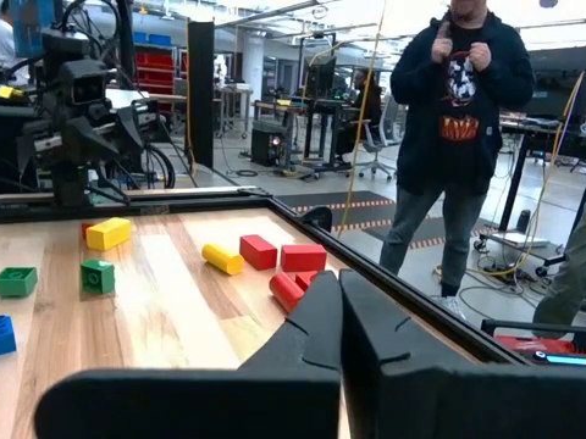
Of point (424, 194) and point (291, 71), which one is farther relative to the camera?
point (291, 71)

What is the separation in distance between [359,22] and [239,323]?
558.3 centimetres

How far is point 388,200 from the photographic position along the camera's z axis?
4623 millimetres

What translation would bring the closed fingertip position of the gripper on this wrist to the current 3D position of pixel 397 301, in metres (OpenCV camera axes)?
(0.123, 0.086, 0.392)

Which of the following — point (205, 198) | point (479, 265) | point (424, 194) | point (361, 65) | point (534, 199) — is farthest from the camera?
point (361, 65)

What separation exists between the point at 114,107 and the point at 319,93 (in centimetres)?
483.9

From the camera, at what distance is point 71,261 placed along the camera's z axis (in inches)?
20.58

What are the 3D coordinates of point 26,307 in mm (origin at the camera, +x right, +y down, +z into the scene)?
(-283, 94, 412)

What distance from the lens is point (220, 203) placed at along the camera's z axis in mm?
802

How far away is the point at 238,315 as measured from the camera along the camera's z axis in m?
0.44

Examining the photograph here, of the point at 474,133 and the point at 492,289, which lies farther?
the point at 492,289

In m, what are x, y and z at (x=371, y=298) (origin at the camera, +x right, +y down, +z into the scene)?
(0.017, 0.017, 0.085)

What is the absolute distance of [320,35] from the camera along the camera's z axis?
5307mm

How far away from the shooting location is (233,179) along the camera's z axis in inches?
192.86

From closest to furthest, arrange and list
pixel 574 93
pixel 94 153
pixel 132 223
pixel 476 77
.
pixel 94 153 → pixel 132 223 → pixel 476 77 → pixel 574 93

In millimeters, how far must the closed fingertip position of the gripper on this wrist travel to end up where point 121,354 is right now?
318

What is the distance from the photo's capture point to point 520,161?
10.589 feet

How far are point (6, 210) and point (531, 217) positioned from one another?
12.570 feet

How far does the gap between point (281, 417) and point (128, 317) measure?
16.75 inches

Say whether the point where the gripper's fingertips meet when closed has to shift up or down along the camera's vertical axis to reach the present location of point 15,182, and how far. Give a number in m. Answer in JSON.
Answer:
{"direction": "up", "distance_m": 0.107}

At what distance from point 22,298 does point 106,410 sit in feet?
1.61

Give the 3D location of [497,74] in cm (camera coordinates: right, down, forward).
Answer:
(73.5, -51.9, 140.7)

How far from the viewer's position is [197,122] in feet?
14.07

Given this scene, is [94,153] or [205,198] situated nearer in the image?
[94,153]

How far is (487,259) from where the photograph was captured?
3.13 metres

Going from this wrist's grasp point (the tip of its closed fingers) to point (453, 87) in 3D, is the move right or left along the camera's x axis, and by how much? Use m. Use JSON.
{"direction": "right", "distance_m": 0.594}

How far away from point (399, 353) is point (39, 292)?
0.49 m
